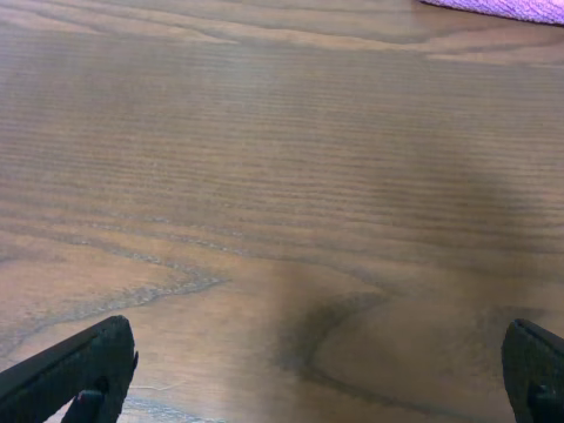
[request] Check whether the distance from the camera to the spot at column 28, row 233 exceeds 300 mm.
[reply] no
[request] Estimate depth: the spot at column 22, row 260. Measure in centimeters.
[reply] approx. 21 cm
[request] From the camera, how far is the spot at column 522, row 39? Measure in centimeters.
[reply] approx. 27 cm
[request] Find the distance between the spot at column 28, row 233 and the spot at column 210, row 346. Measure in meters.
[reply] approx. 0.12 m
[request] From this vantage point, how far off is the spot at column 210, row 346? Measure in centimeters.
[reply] approx. 18 cm
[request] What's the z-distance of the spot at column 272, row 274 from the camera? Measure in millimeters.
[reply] approx. 197 mm
